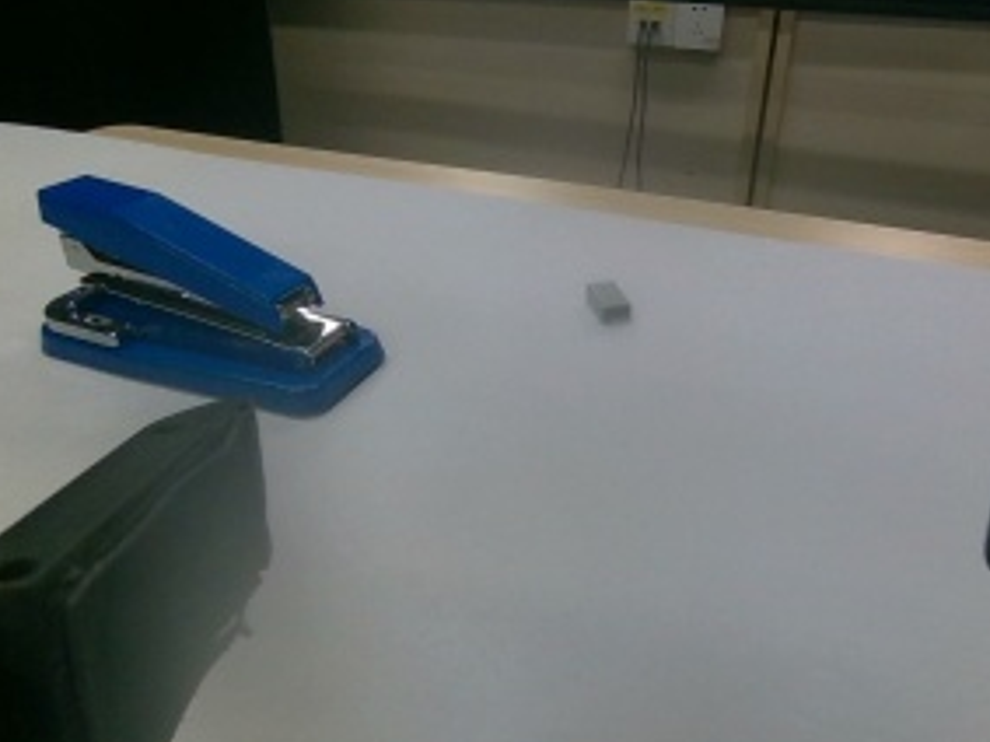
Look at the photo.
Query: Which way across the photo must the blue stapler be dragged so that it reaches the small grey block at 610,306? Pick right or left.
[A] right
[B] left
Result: A
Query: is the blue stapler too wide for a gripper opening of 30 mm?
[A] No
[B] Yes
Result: B
